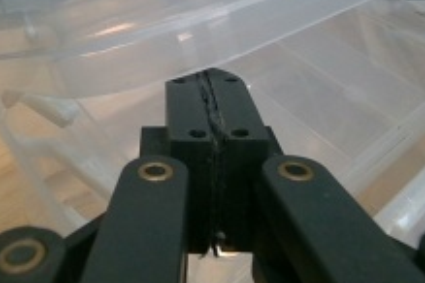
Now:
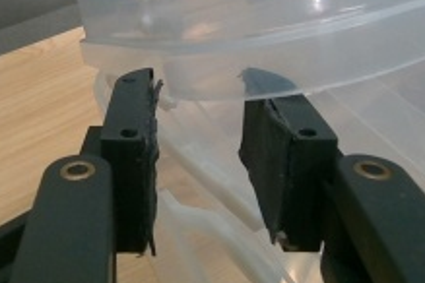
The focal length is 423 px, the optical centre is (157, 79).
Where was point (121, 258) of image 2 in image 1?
hidden
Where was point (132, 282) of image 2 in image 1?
hidden
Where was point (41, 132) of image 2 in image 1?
out of view
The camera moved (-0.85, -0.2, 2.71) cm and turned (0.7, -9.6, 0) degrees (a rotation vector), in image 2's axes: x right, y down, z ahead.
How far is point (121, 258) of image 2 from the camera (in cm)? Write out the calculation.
Same point in image 1: hidden, so can't triangulate
Estimated depth ≈ 26.0 cm
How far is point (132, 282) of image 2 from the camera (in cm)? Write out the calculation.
Same point in image 1: hidden, so can't triangulate
Estimated depth ≈ 24.9 cm
